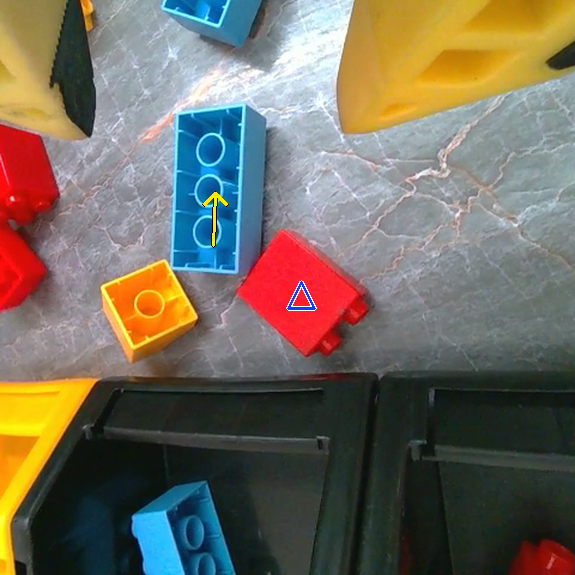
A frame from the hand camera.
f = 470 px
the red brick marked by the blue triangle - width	4.0cm
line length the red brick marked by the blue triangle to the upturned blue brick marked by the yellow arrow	5.4cm
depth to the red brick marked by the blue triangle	17.5cm
